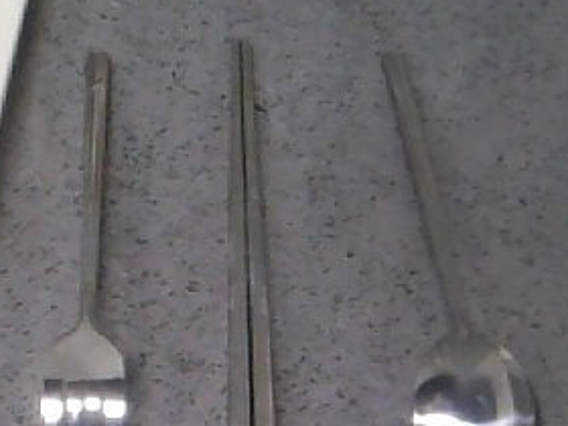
Prompt: Measure how far point (110, 193) and point (45, 418) are from each other. In cm, please. Tell me briefly.
Response: ~9.1 cm

Prompt: Measure how far point (179, 325) and point (337, 349) are from each other. In cm, please. Tell me briefly.
Response: ~5.0 cm

Prompt: Measure how far point (512, 268) and point (47, 353) are from each other. In cm, please. Tell me briefly.
Response: ~15.4 cm

Prompt: What depth does the camera see point (179, 325) at in cm? Tell me briefly.
Response: 31.0 cm, roughly.

Prompt: How far away from the viewer does point (337, 349) sit in cm? Tell me briefly.
Response: Estimated at 31.1 cm.

Prompt: what depth is point (45, 418) at
In cm, please. Tell me briefly.
Response: 27.9 cm, roughly.

Prompt: Give me the depth of point (47, 353). In cm, please. Tell me briefly.
Response: 29.4 cm from the camera.

Prompt: What's the range from the camera to point (110, 193) in cm? Tell me briefly.
Response: 34.2 cm.

